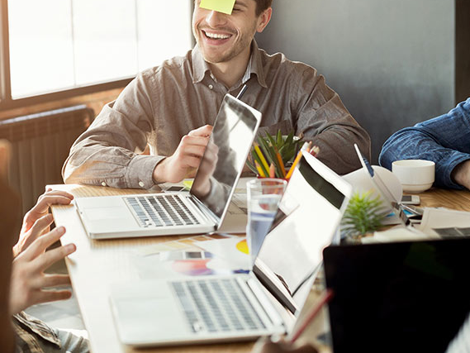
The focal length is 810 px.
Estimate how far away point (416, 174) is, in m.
2.088
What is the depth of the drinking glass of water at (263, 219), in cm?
156.0
